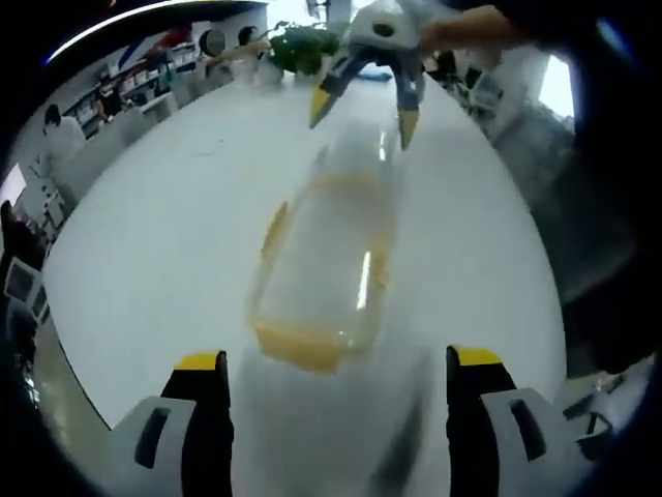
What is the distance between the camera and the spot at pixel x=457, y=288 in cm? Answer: Approx. 18.8 cm.
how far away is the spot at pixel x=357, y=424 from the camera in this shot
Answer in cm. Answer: Approx. 12.4 cm.
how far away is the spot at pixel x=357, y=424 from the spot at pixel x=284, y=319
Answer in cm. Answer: Approx. 10.3 cm.
